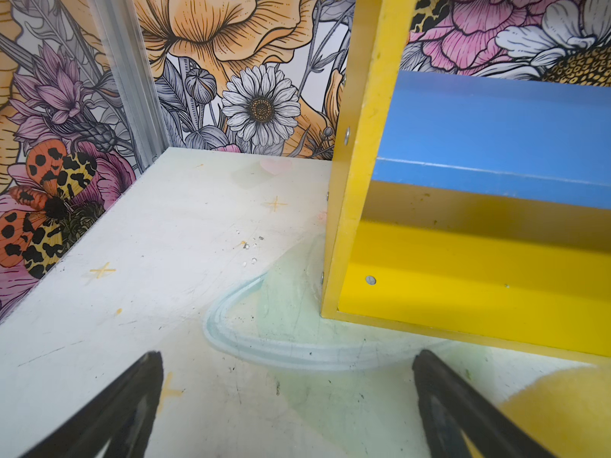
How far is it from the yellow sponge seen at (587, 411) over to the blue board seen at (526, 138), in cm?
18.4 cm
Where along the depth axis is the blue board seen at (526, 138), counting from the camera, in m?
0.157 m
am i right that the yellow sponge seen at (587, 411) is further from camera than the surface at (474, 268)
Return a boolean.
false
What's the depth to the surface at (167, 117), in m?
0.428 m
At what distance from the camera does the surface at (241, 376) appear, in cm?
18.7 cm
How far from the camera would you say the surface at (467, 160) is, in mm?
133 mm
